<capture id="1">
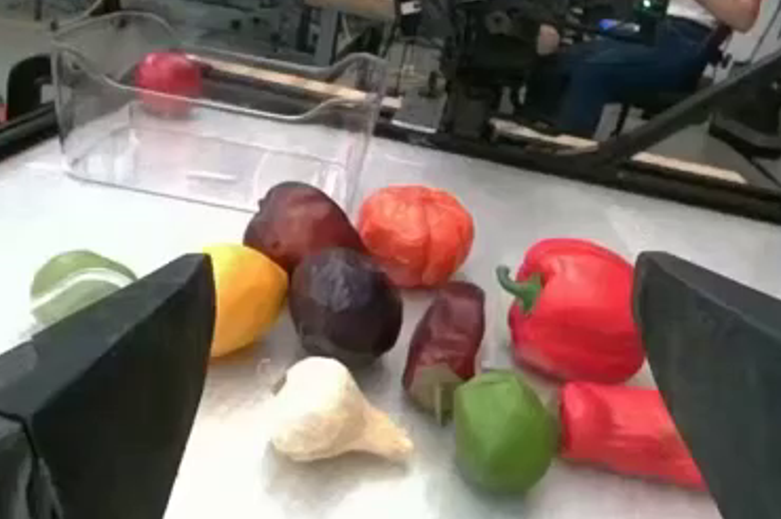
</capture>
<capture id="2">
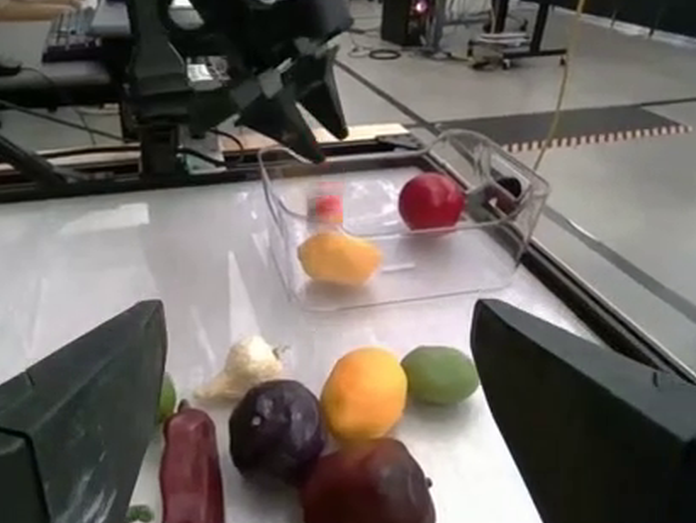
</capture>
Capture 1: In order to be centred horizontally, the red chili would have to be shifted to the left.
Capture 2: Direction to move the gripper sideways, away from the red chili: right.
